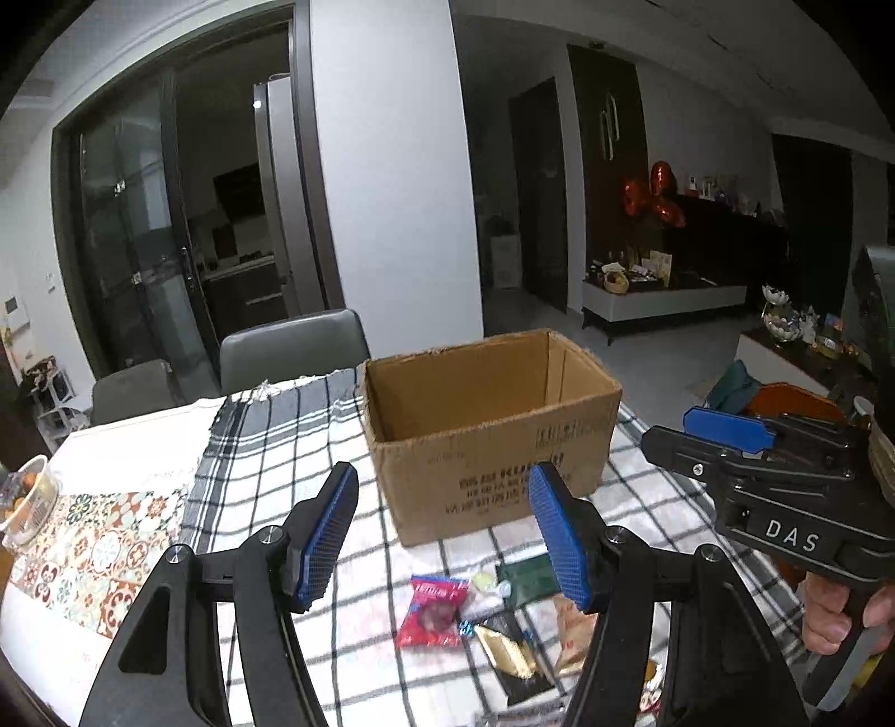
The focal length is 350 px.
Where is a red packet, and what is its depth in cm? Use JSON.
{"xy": [433, 612], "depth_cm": 24.6}
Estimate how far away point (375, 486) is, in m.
0.416
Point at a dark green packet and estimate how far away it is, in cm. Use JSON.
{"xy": [526, 576], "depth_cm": 27.9}
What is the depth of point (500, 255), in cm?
336.3
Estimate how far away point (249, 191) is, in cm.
262.1
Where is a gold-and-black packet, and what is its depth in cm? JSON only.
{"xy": [506, 648], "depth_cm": 20.9}
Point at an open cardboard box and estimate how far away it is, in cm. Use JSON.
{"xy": [486, 424], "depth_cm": 26.5}
